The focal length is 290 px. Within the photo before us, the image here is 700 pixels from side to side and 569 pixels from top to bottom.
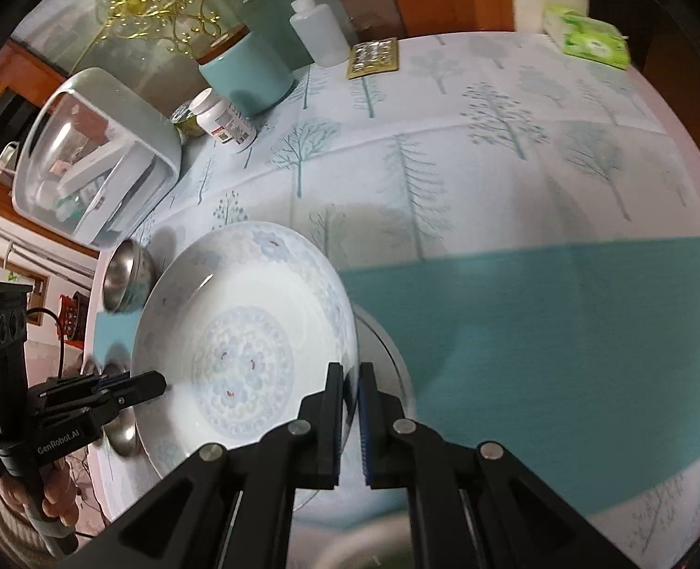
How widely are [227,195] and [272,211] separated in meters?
0.091

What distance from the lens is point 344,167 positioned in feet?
0.899

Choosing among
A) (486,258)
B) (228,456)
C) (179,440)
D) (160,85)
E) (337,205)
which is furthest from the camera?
(160,85)

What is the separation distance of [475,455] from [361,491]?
16.9 centimetres

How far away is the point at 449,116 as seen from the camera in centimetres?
25.1

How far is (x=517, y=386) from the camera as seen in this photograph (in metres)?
0.169

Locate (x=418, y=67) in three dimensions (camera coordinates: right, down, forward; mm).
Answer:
(91, -288, 289)

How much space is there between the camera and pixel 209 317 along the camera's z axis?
18.3 centimetres

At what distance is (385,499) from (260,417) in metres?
0.123

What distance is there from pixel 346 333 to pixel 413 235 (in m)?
0.131

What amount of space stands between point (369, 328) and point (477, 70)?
34.4cm

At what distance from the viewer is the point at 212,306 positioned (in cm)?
18.4

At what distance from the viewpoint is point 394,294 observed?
22.1 cm

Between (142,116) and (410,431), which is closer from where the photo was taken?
(410,431)

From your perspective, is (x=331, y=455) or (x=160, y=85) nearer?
(x=331, y=455)

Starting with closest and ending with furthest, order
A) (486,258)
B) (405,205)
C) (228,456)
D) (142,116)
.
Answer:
(228,456) → (486,258) → (405,205) → (142,116)

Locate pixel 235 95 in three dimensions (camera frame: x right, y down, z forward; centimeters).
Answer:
(-16.1, -26.9, 31.5)

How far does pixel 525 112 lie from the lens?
0.728 feet

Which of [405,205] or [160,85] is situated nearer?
[405,205]

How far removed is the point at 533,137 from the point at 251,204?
31.4 centimetres

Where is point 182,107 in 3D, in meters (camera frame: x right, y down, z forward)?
(-0.331, -0.358, 0.417)

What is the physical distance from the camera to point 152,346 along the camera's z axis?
17.3 cm

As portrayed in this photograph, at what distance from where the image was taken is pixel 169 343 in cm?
18.2
